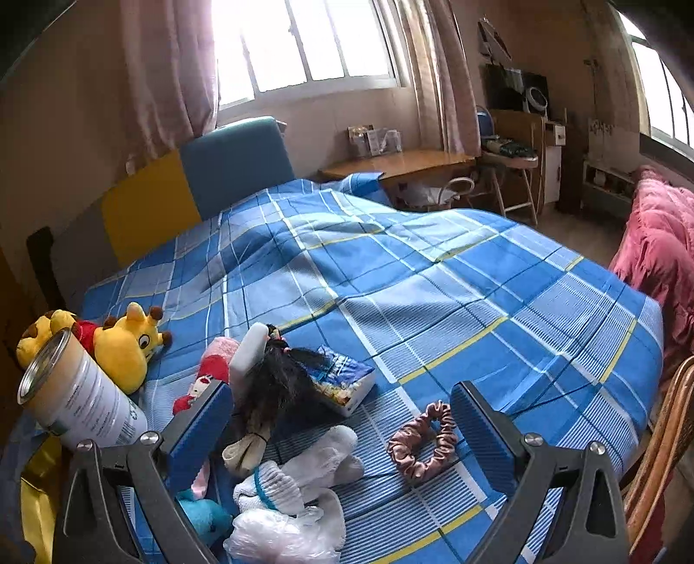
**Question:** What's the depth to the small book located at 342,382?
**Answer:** The distance between the camera and the small book located at 342,382 comes out to 248 millimeters.

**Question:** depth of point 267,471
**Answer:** From the lens, point 267,471 is about 169 millimeters away.

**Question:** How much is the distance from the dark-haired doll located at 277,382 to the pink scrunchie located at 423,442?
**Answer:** The 3D distance between the dark-haired doll located at 277,382 and the pink scrunchie located at 423,442 comes to 138 millimeters.

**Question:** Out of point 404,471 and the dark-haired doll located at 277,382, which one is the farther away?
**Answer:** Between point 404,471 and the dark-haired doll located at 277,382, the one lying at greater depth is the dark-haired doll located at 277,382.

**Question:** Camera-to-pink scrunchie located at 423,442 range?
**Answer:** The camera sees the pink scrunchie located at 423,442 at a depth of 204 millimeters.

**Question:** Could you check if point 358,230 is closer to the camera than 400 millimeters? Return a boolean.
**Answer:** False

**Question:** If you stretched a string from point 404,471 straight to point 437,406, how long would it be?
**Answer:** The Euclidean distance from point 404,471 to point 437,406 measures 62 millimeters.

